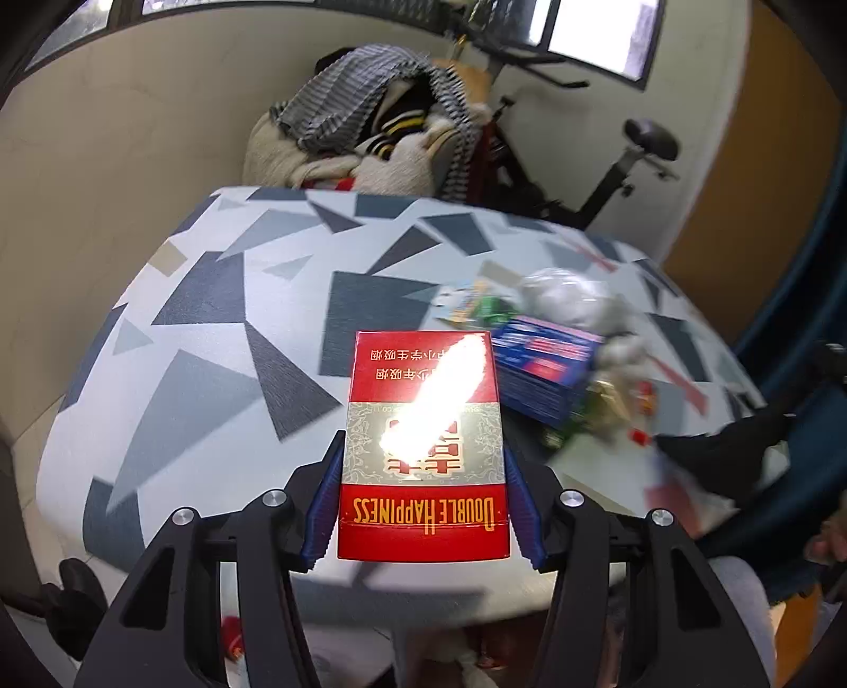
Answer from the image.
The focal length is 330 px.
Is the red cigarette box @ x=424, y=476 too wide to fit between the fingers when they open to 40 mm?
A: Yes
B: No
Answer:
A: Yes
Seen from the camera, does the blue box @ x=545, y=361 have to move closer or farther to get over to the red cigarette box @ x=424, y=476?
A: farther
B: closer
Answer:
B: closer
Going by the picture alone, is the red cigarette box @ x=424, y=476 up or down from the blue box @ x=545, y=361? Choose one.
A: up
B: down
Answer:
B: down
